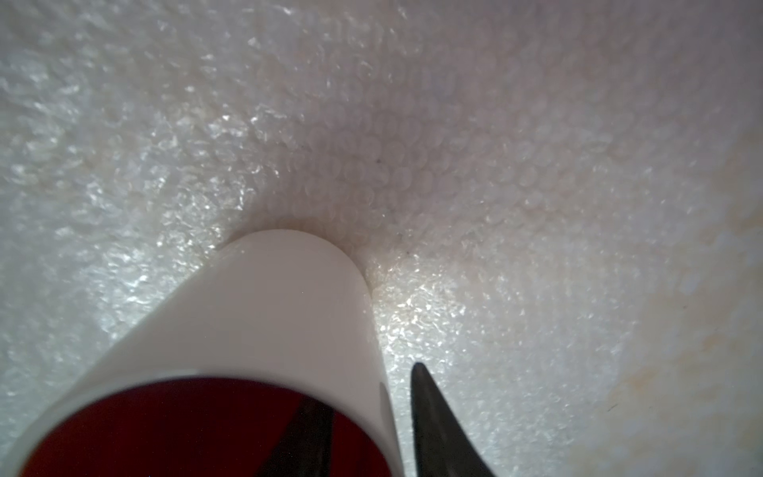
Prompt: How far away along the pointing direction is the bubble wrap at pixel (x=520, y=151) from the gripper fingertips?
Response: About 6.3 cm, forward only.

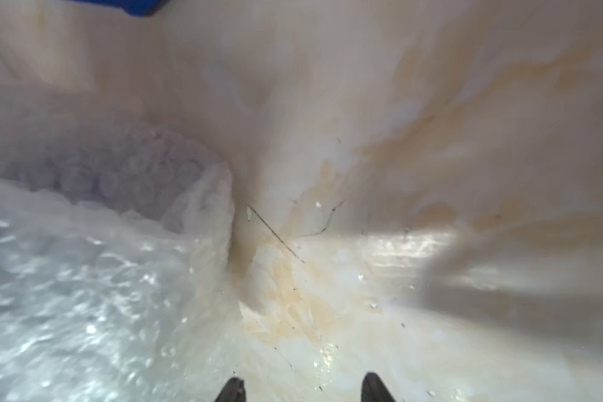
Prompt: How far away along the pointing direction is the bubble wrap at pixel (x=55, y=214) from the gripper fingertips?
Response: About 1.5 cm, forward only.

